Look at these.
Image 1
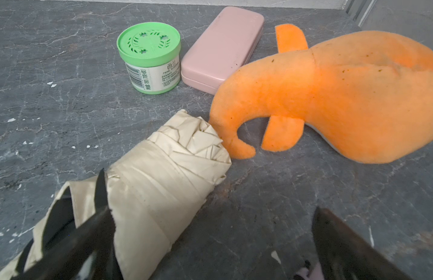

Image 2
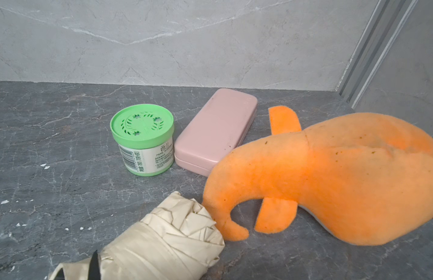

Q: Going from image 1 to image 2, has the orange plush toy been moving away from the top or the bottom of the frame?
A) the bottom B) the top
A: B
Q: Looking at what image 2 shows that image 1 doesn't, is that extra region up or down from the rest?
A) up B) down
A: A
